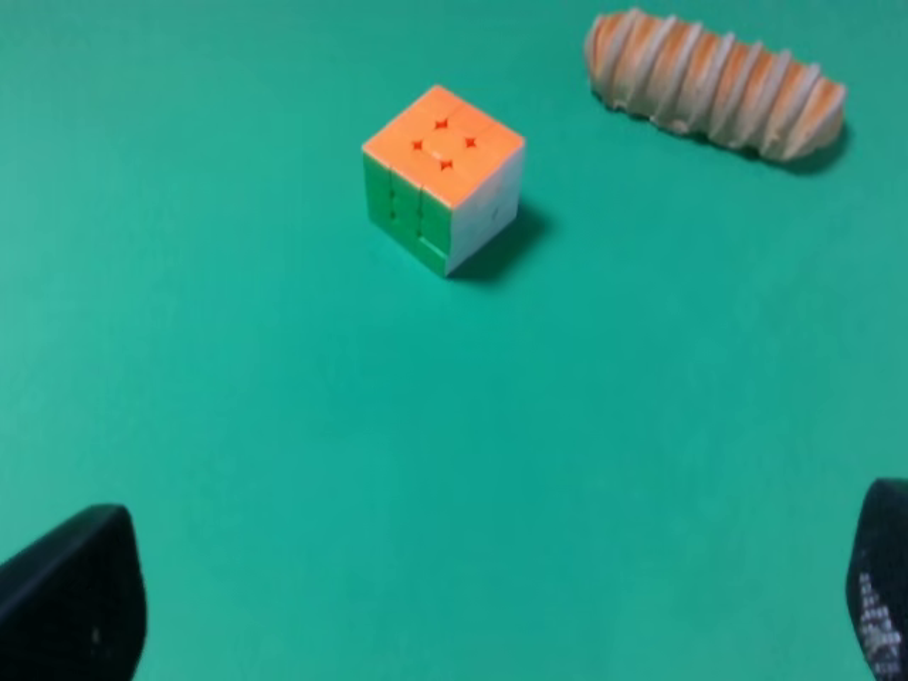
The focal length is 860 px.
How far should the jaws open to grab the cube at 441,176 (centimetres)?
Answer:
8.0
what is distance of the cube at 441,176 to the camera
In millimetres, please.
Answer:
396
